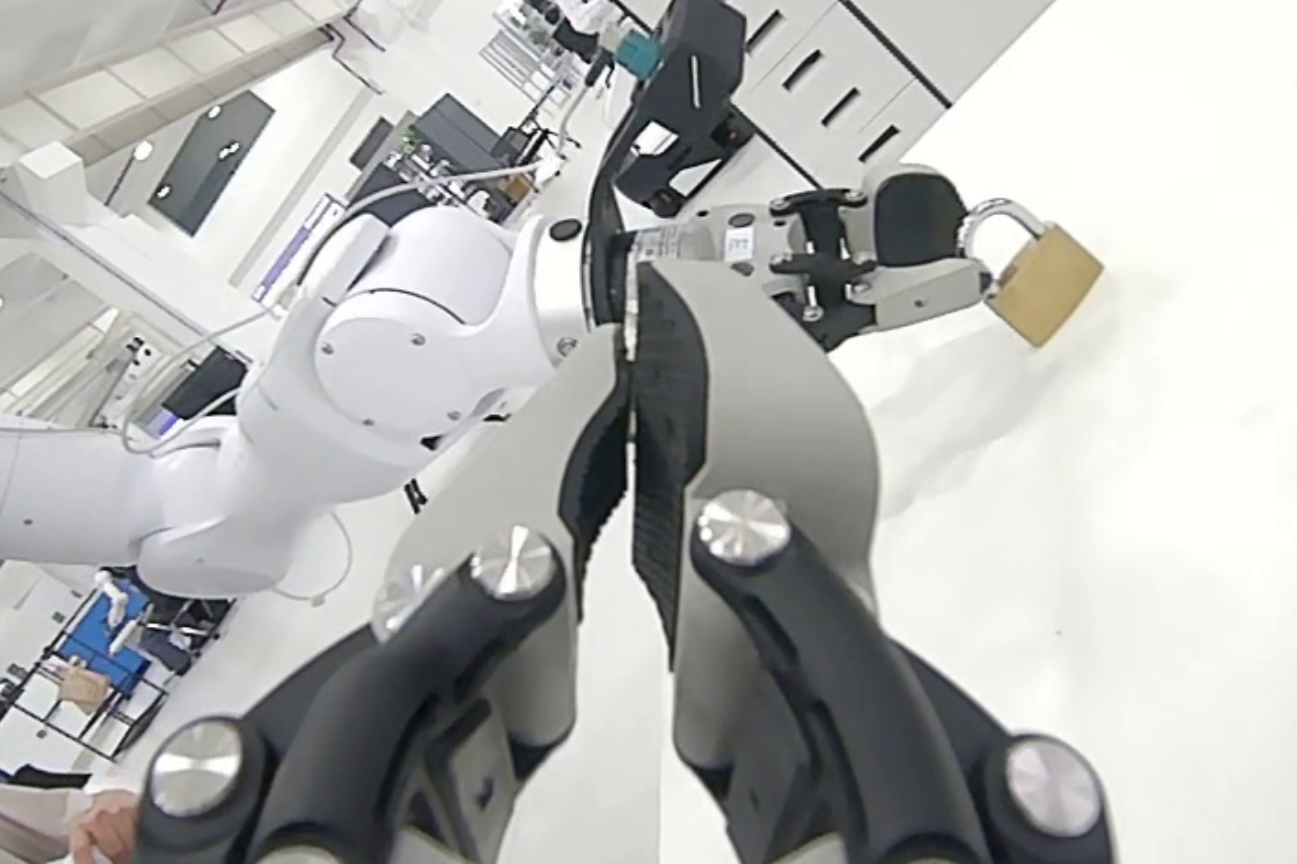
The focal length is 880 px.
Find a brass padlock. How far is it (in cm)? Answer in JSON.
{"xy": [1050, 276], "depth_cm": 37.2}
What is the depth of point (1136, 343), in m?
0.332
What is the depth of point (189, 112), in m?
5.875
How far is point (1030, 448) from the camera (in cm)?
34.7
